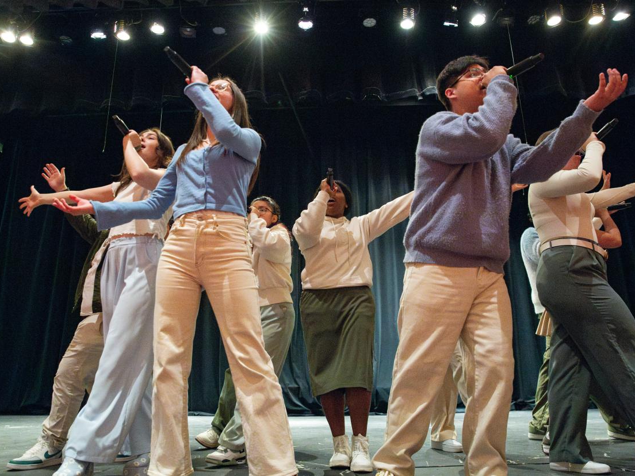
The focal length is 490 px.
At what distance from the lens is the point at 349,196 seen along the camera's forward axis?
2.93 m

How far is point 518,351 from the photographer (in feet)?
18.7

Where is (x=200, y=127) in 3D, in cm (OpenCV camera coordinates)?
(-45, -43, 192)

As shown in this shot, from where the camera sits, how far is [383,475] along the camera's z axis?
1.42 metres

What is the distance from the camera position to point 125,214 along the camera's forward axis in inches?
71.6

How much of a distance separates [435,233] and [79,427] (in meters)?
1.42

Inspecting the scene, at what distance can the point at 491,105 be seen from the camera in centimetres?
147

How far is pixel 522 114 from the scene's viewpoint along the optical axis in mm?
5914

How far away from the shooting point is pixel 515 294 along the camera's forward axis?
19.3 feet

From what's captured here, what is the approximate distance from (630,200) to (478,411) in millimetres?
5788

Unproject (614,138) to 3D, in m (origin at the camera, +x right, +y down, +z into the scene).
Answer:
(3.77, -1.27, 6.24)

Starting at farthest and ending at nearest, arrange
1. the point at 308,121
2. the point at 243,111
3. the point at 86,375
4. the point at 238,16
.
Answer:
the point at 308,121
the point at 238,16
the point at 86,375
the point at 243,111

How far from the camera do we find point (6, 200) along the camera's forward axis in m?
6.32

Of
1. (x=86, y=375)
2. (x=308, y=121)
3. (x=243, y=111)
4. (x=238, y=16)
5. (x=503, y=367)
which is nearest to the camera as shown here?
(x=503, y=367)

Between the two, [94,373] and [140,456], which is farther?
[94,373]

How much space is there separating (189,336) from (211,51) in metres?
4.51

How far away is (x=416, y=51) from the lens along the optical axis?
5373 millimetres

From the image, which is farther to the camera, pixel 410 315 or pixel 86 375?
pixel 86 375

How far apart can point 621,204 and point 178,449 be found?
8.89 ft

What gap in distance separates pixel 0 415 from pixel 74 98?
11.8ft

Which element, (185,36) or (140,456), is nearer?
(140,456)

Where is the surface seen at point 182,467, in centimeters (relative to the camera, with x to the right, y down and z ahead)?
(-42, 71, 153)

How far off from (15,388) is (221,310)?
5347mm
